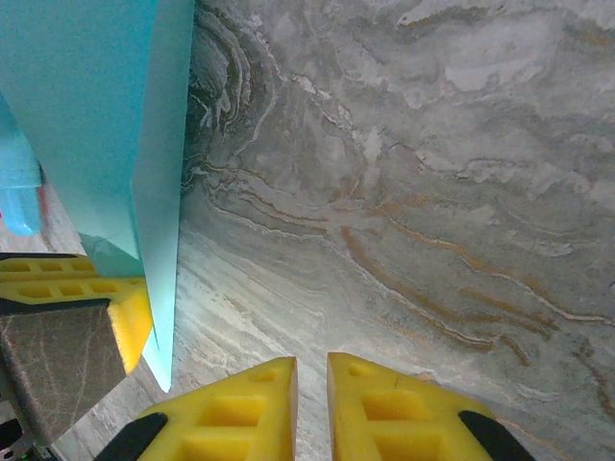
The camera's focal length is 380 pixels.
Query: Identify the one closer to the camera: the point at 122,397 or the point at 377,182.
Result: The closer one is the point at 377,182.
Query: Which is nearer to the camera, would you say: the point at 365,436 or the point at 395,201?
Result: The point at 365,436 is in front.
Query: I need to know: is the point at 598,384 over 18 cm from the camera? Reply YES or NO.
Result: NO
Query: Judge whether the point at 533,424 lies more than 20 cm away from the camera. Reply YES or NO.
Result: NO
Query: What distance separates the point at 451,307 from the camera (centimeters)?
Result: Approximately 10.1 cm.
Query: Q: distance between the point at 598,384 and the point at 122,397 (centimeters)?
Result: That's roughly 25.7 cm.
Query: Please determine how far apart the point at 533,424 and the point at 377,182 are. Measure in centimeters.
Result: approx 7.4 cm
